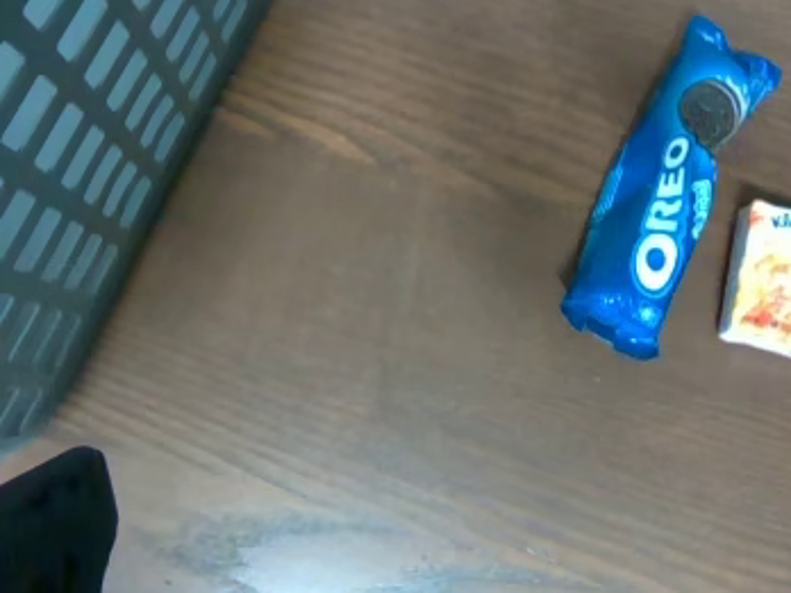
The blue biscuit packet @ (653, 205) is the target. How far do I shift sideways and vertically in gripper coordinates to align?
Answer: right 10.0 cm, down 8.5 cm
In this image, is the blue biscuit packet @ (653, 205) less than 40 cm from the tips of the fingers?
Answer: yes
